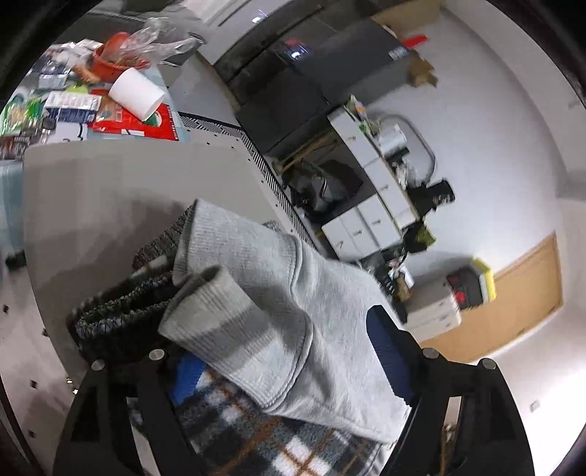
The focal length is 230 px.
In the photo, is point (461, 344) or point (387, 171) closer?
point (387, 171)

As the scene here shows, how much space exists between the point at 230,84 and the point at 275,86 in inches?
18.85

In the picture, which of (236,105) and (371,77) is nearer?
(371,77)

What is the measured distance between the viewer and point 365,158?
1.196 m

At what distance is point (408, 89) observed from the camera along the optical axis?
125.9 centimetres

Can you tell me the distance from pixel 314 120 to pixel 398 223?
2.726 feet

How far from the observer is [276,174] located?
5.032 ft

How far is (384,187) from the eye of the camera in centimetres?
122.2

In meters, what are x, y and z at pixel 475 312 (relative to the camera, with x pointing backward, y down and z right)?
(-1.487, 0.551, 1.634)

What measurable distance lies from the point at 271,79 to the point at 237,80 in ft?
1.065

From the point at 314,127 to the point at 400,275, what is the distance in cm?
109.2

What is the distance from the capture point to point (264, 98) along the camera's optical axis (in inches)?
51.54

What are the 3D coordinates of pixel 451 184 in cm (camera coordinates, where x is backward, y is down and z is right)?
(-135.6, -50.6, 120.0)

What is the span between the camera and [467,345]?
156.7cm

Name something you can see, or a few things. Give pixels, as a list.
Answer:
- plaid cloth (256, 432)
- white cup (135, 93)
- dark knitted garment (121, 308)

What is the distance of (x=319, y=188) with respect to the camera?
1.419 metres

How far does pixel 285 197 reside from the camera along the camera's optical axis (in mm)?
1485
